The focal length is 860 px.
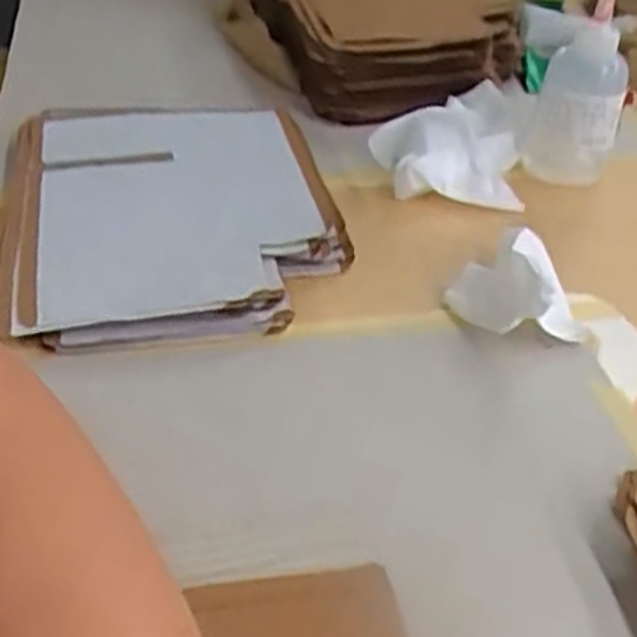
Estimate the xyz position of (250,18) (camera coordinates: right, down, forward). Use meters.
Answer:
(-0.062, -0.274, 0.787)

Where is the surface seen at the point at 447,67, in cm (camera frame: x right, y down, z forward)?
(10.4, -20.2, 69.5)

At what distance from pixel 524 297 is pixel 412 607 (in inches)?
6.96

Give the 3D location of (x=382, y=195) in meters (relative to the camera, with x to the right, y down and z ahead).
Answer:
(0.046, -0.089, 0.625)

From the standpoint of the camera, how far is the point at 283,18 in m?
0.729

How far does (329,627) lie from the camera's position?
36.5 centimetres

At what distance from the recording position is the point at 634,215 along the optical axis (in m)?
0.623

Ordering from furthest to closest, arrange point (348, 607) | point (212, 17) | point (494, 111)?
1. point (212, 17)
2. point (494, 111)
3. point (348, 607)

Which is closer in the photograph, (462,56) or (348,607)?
(348,607)

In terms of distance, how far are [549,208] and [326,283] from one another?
0.192 m

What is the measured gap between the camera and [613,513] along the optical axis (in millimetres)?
427

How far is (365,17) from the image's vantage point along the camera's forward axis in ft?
2.683

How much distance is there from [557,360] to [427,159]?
195 millimetres

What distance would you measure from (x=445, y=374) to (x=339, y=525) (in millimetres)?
125

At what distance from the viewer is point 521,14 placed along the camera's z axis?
76.3 centimetres

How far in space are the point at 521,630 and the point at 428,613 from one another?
0.135 feet

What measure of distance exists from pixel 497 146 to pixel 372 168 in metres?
0.096

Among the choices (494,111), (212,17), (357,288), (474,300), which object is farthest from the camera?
(212,17)

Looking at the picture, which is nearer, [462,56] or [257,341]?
[257,341]

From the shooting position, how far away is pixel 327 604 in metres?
0.375

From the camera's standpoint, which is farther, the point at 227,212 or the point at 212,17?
the point at 212,17

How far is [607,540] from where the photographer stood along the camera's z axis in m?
0.412

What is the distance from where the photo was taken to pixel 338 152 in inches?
26.62
